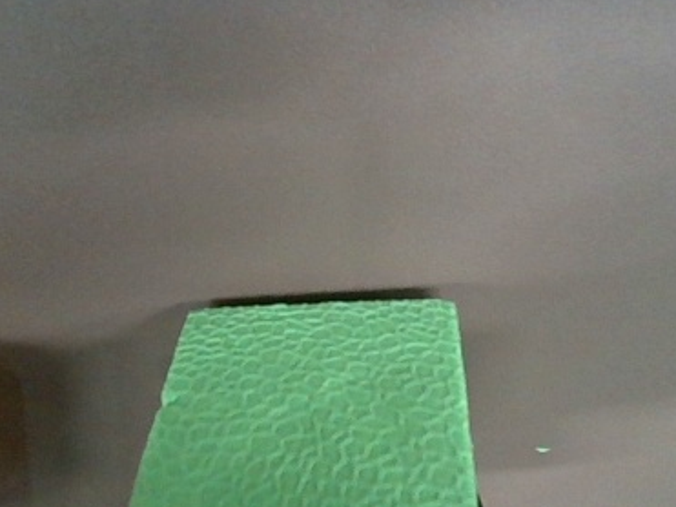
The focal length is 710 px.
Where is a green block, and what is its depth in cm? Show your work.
Location: (305, 500)
Opposite edges: (139, 477), (472, 465)
Span in the image = √((472 − 139)² + (477 − 465)²) = 333 px
Physical span ≈ 5.6 cm
Distance from the camera = focal length × physical span / span in the image = 710 × 5.6 / 333 = 11.9 cm
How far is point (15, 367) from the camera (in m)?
0.171
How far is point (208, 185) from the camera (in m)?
0.146
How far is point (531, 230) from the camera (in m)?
0.157
